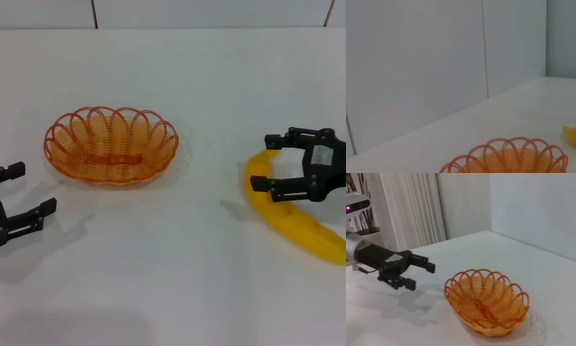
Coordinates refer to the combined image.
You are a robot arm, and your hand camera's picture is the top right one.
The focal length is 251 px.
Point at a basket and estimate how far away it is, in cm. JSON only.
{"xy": [507, 170], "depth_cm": 34.6}
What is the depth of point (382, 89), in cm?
46.8
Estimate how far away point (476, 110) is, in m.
0.637
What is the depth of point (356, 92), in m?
0.433
